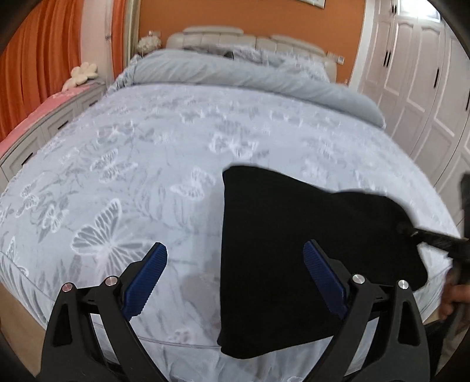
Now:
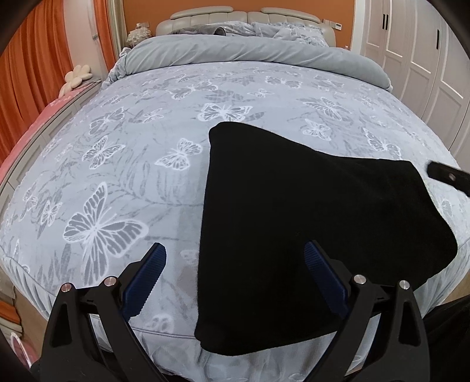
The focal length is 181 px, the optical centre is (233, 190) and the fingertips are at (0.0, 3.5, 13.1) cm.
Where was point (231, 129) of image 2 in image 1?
[244, 173]
